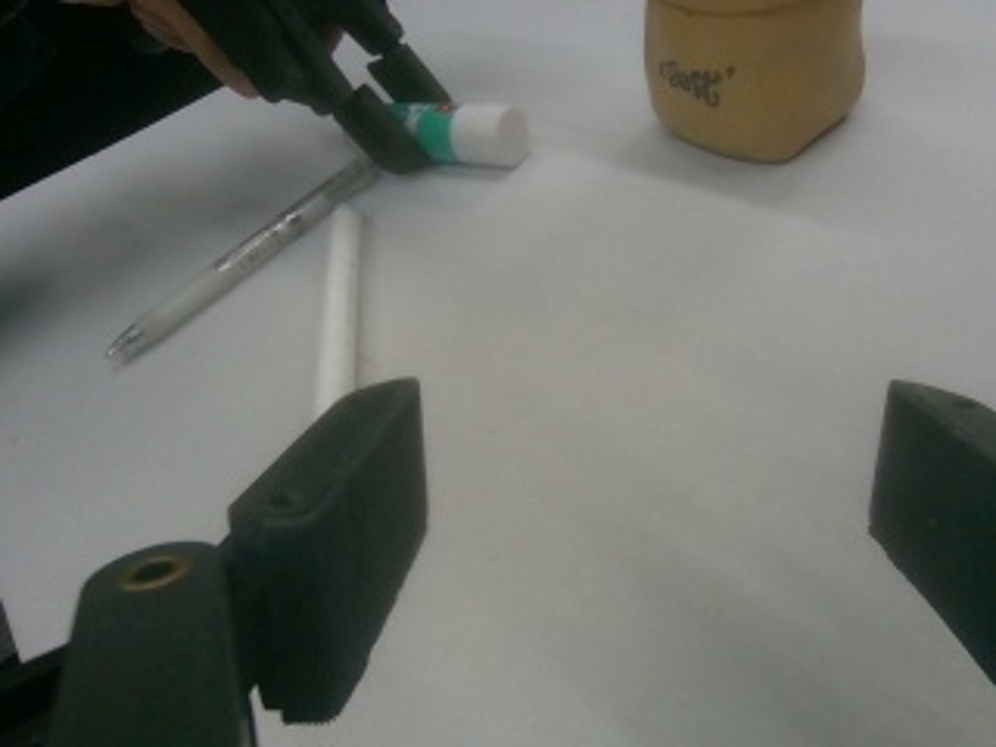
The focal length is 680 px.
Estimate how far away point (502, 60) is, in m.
0.39
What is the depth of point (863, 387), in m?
0.18
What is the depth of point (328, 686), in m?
0.07
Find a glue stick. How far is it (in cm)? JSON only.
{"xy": [465, 135], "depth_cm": 29.7}
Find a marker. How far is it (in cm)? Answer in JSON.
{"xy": [340, 312], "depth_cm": 25.0}
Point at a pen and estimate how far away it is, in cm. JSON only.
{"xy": [238, 259], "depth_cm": 29.3}
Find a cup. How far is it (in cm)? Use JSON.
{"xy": [754, 73], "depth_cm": 23.5}
